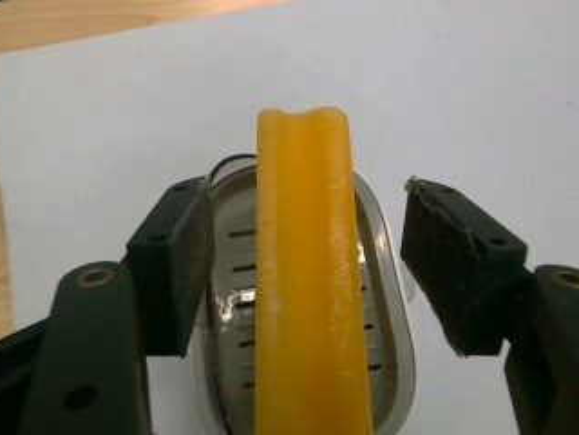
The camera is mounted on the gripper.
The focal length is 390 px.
Operator: What's the camera's distance to the white soap dish located at (386, 299)? In centimetres, please.
Robot: 15.3 cm.
Operator: please estimate depth for the orange-yellow soap bar located at (310, 272)
In centimetres, please.
Robot: 9.5 cm.
Operator: quick check: the spot at pixel (69, 321) or the spot at pixel (33, 185) closer to cam?
Robot: The spot at pixel (69, 321).
Operator: I'd like the distance from the camera to the spot at pixel (351, 406). In centimetres, please.
Robot: 9.4 cm.
Operator: is the camera less than 47 cm away from the spot at pixel (29, 104)
Robot: Yes.
